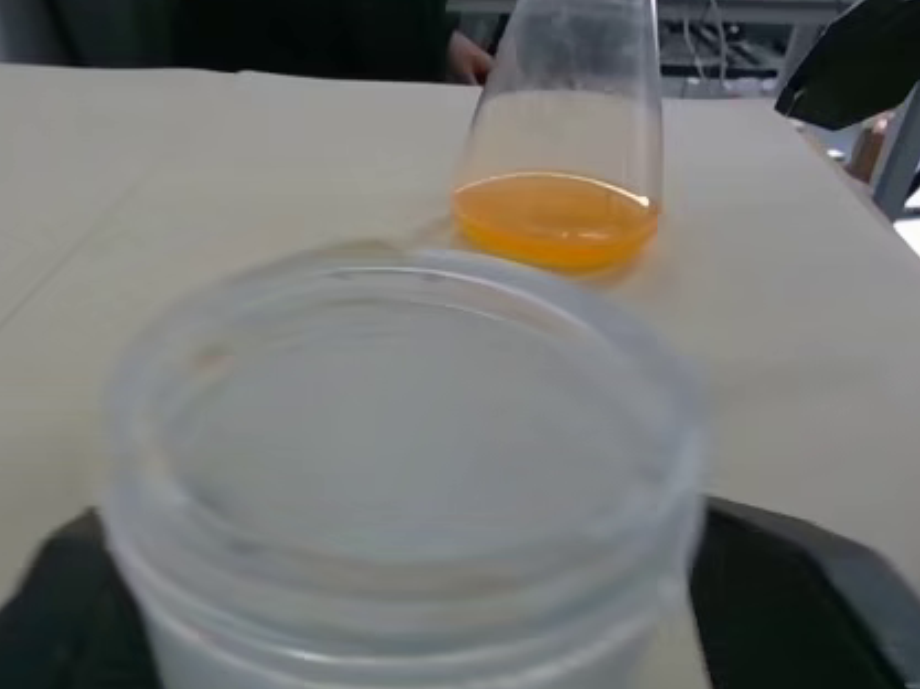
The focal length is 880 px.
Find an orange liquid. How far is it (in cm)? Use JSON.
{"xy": [579, 230], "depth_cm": 36.0}
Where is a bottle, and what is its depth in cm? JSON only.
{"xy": [598, 65], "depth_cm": 34.0}
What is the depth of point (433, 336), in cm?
9.8
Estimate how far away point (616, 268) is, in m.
0.38
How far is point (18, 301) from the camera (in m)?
0.36
